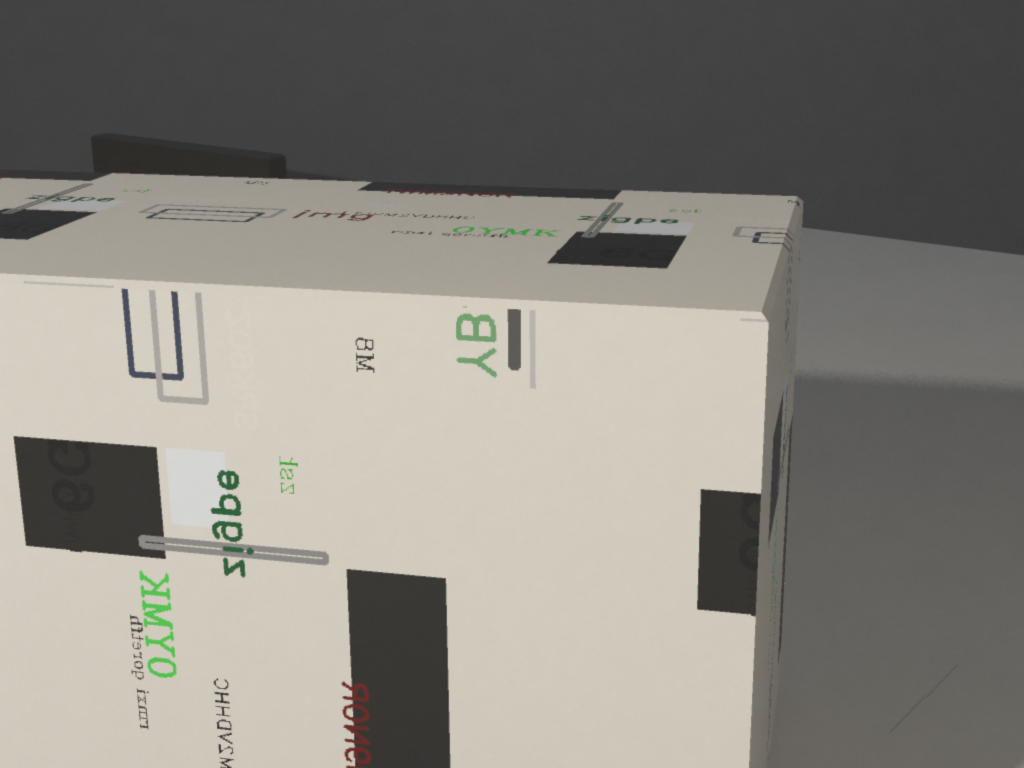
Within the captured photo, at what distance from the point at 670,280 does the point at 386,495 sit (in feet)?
0.126

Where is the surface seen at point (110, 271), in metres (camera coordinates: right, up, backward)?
(-0.045, 0.013, -0.169)

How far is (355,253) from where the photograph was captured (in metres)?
0.177

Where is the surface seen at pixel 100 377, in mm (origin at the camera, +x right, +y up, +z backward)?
(-46, 1, -169)

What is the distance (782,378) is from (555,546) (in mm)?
40

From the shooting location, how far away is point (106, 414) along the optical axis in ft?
0.558

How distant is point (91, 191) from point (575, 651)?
0.102 meters

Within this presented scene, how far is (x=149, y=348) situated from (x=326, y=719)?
47 mm

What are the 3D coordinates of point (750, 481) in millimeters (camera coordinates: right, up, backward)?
(24, -10, -155)

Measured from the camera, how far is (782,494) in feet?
0.666

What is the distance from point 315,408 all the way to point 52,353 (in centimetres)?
3.1

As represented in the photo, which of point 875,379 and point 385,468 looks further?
point 875,379

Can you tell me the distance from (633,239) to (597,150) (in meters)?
2.746

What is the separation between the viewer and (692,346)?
0.499ft

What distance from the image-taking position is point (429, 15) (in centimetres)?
285.6

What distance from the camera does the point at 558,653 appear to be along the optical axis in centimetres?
16.6

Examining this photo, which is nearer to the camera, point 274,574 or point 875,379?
point 274,574

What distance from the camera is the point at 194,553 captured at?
0.173m

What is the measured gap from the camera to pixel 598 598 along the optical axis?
163mm

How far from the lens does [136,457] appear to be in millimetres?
171
